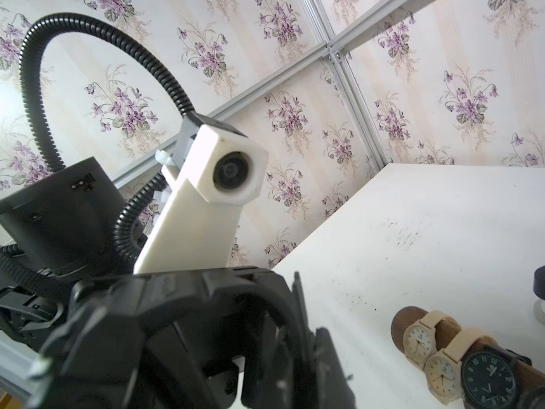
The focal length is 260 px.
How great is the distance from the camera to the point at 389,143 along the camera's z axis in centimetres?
78.6

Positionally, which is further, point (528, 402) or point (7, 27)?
point (7, 27)

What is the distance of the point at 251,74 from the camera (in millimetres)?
697

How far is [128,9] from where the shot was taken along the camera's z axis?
0.596 metres

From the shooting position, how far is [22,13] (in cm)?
55.7

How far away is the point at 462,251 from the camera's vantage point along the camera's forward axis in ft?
1.325

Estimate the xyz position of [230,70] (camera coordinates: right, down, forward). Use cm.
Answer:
(-10.3, -32.3, 68.1)

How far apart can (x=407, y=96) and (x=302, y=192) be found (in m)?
0.380

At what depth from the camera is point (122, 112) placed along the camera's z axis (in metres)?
0.624

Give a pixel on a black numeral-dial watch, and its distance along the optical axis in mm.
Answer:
(487,378), 201 mm

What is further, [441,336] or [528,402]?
[441,336]

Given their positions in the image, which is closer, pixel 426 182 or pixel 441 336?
pixel 441 336

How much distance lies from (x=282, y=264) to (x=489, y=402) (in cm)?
53.2

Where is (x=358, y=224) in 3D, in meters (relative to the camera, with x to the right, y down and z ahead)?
(0.221, 0.045, 0.643)

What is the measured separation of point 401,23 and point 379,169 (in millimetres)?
419

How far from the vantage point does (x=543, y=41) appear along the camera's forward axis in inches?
14.35

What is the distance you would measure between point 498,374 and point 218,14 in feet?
2.599

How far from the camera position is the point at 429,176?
0.619 meters
